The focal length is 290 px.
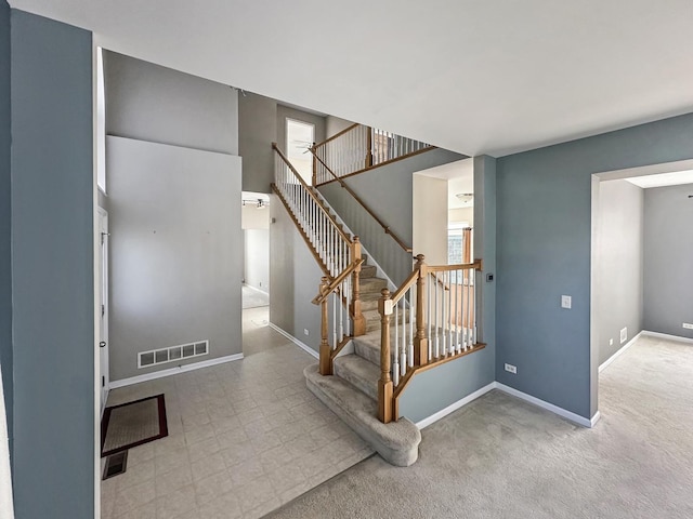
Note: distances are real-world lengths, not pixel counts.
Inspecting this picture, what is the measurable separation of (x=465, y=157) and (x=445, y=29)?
7.16 feet

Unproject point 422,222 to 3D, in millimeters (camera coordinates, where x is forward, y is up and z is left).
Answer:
(4086, 523, -1070)

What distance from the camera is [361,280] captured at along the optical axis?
171 inches

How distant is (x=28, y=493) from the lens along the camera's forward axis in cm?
111

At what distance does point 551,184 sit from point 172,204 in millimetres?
4337

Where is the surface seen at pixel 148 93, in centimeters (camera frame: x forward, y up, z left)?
(374, 213, 254)

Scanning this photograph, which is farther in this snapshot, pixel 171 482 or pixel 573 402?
pixel 573 402

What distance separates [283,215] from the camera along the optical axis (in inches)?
208

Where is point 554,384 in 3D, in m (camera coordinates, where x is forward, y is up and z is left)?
(2.88, -1.23, -2.06)

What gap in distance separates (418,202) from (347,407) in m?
2.71

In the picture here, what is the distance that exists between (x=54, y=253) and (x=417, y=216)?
362 centimetres

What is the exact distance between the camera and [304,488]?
1.97 m

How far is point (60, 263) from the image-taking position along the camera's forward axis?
118 centimetres

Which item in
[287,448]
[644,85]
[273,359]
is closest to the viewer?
[644,85]

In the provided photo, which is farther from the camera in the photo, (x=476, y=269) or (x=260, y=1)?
(x=476, y=269)

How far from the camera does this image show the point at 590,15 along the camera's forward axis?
1.22 metres

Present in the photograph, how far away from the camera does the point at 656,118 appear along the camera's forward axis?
2215 mm

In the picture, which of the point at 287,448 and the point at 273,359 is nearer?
the point at 287,448

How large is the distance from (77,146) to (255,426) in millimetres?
2467

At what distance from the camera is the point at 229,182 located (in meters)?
4.12

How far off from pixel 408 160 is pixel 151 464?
415 centimetres

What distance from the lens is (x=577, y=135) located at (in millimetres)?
2580

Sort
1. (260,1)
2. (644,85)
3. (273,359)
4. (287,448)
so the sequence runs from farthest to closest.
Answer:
(273,359) → (287,448) → (644,85) → (260,1)
